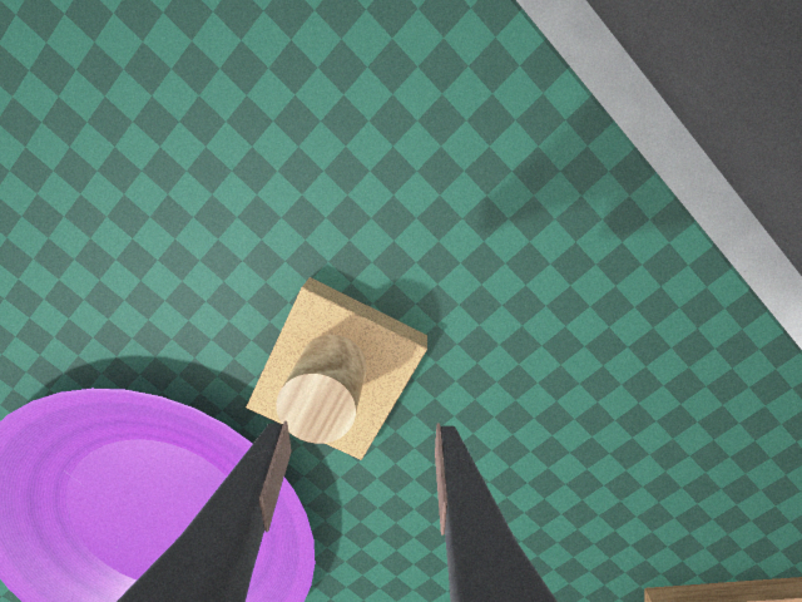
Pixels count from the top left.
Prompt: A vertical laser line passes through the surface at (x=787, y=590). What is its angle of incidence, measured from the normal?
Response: approx. 90 deg

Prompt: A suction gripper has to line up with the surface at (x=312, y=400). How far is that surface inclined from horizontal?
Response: approx. 0 deg

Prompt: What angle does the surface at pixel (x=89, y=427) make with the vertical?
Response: approx. 66 deg

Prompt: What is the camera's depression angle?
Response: approx. 70 deg

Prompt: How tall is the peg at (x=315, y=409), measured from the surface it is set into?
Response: approx. 3.7 cm

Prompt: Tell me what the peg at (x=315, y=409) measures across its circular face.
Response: approx. 3.1 cm

